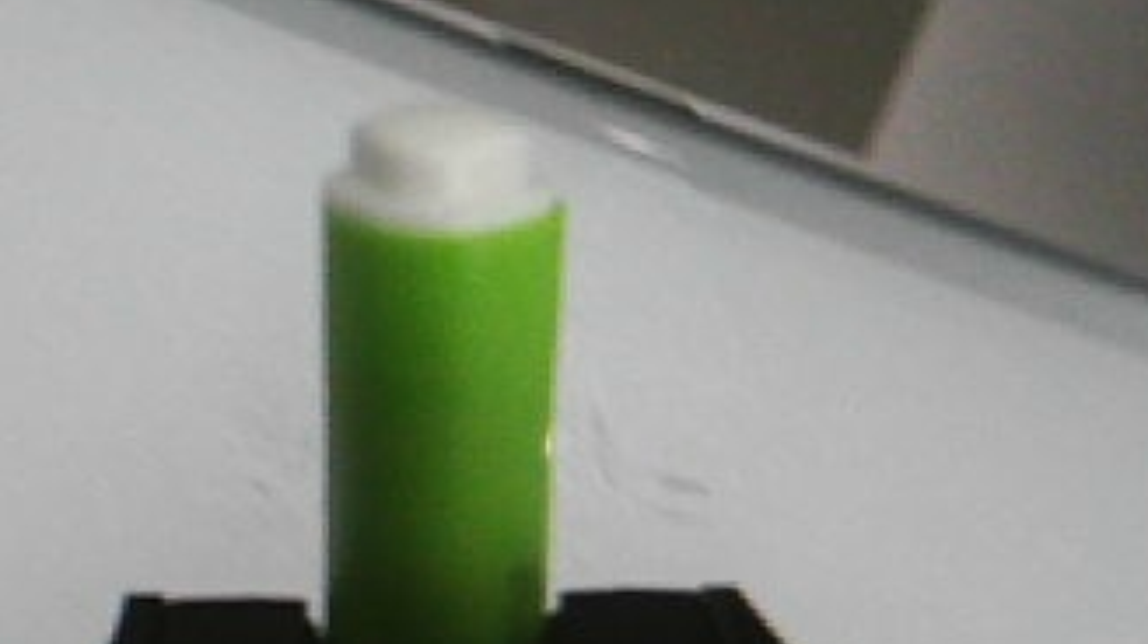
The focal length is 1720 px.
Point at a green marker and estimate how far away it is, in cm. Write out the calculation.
Position in the image: (442, 239)
Edge pixels: (327, 624), (540, 624)
Size in the image = 540 - 327 = 213 px
Physical size ~ 1.3 cm
Depth = focal length * physical size / size in the image = 1720 * 1.3 / 213 = 10.5 cm
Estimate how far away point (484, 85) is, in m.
0.442
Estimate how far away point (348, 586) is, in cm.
10.6
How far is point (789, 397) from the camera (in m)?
0.386
